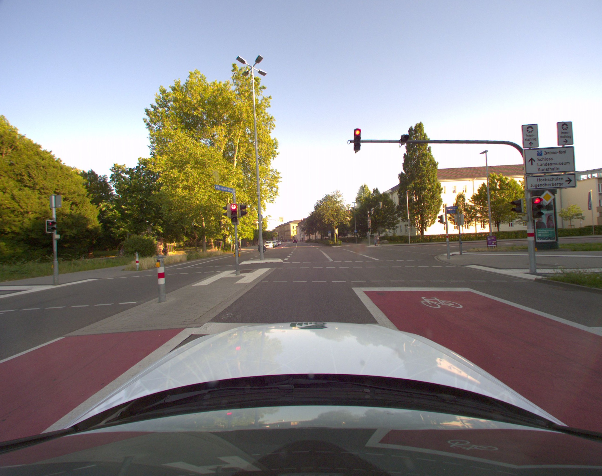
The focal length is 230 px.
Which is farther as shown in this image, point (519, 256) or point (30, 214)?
point (30, 214)

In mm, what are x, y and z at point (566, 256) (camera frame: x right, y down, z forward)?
(14712, 1074, 12686)

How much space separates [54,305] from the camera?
21.4 feet

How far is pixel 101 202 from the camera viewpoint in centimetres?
3930

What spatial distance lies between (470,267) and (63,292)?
1785cm

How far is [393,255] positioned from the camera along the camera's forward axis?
1912 cm

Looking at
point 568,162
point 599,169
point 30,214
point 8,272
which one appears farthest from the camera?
point 599,169

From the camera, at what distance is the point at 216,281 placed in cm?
897

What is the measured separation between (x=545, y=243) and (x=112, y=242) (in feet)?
210

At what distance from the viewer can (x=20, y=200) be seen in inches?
931

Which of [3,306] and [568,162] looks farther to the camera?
[568,162]

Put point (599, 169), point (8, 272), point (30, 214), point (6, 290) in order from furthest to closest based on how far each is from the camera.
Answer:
point (599, 169) > point (30, 214) > point (8, 272) > point (6, 290)

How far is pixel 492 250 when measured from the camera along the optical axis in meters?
18.9

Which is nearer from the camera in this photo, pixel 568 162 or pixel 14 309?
pixel 14 309

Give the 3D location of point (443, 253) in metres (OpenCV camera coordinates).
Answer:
(11.86, 1.43, 19.27)

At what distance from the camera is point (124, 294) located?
25.0 ft

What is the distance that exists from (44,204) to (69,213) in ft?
6.97

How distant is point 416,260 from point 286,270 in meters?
8.64

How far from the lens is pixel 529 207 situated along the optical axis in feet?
57.5

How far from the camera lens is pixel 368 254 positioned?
67.7 ft

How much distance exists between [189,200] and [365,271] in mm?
21631

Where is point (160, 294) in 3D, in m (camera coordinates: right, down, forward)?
(-4.52, 1.78, 7.03)

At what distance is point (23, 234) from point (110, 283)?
80.3 ft
